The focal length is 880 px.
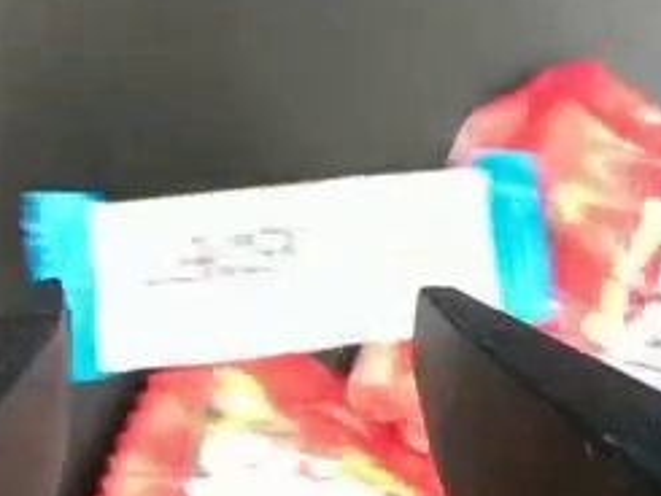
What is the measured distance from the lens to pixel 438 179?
171mm

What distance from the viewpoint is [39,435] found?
0.287 feet

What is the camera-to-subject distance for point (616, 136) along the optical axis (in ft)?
0.623

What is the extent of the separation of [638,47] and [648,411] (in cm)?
13.9

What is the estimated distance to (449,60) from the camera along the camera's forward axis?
18.5 centimetres

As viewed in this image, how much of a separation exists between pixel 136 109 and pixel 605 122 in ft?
0.311

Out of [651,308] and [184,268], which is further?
[651,308]

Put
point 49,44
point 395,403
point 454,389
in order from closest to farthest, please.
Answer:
point 454,389 → point 49,44 → point 395,403

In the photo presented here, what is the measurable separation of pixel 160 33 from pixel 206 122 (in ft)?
0.064

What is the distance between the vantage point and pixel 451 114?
18.7 cm

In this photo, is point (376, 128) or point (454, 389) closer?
point (454, 389)

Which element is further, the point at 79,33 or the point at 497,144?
the point at 497,144

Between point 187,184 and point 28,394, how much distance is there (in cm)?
9.1

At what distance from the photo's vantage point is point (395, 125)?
18.2cm

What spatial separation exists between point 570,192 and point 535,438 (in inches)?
4.43

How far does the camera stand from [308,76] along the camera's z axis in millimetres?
174

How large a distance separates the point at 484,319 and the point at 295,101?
0.089 metres

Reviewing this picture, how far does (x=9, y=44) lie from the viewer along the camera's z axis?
15.2 centimetres

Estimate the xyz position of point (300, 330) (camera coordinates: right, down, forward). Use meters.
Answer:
(-0.006, 0.015, 0.167)

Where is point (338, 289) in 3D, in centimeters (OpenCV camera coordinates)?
(0.1, 0.8, 16.7)

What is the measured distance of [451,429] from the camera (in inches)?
3.71

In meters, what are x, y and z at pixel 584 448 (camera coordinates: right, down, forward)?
(0.018, 0.015, 0.072)

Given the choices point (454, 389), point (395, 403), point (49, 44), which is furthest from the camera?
point (395, 403)
